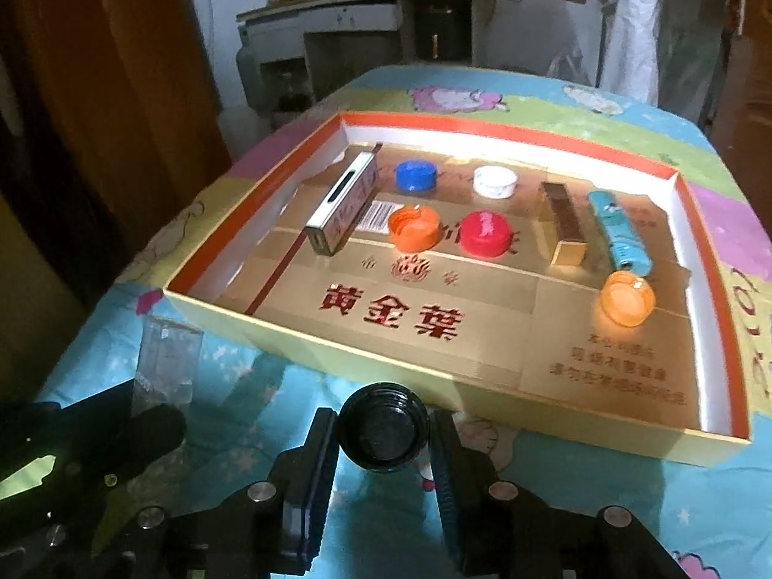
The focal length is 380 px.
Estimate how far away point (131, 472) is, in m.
0.096
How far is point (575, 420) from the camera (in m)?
0.127
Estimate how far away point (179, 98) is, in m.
0.249
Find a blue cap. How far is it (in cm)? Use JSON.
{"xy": [415, 177], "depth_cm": 25.2}
